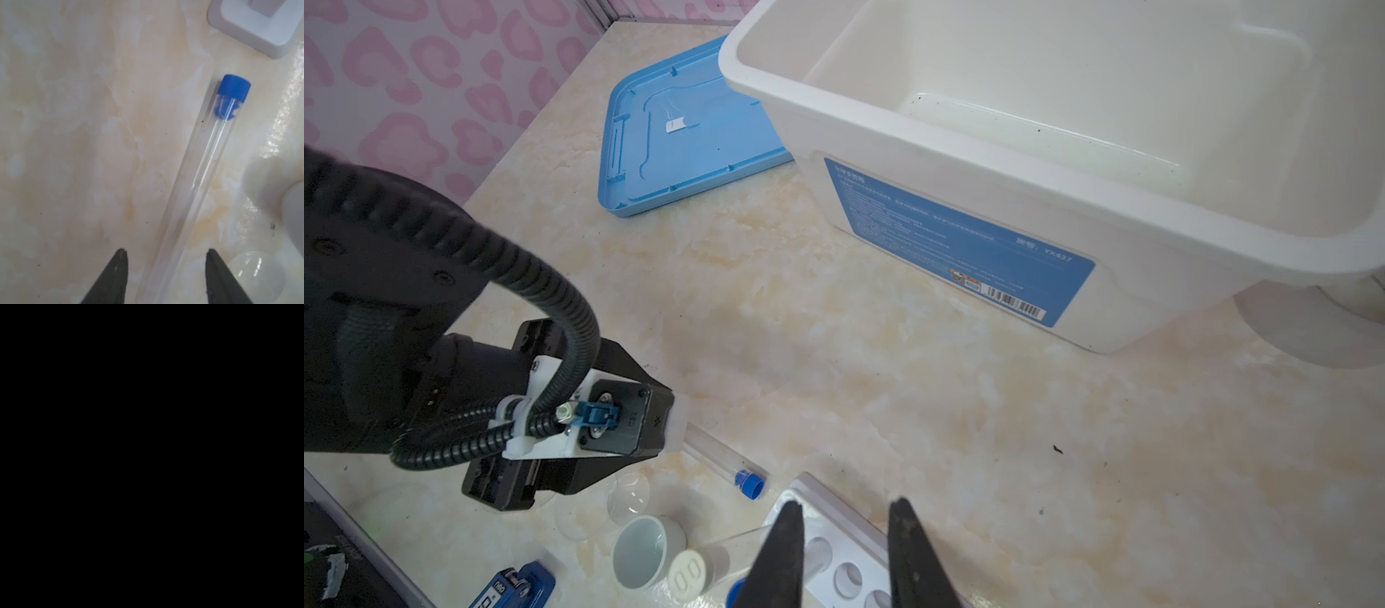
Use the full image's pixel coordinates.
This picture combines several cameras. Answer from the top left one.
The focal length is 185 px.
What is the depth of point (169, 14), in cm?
10.7
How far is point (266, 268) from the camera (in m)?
0.124
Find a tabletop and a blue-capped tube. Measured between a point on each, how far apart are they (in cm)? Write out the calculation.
Tabletop: at (22, 132), depth ≈ 12.6 cm
Blue-capped tube: at (196, 183), depth ≈ 12.0 cm
Offset across the image ≈ 12.1 cm
Depth offset = 12.6 - 12.0 = 0.6 cm
Straight-line distance = √(offset across the image² + depth offset²) = √(12.1² + 0.6²) = 12.1 cm
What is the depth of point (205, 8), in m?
0.104
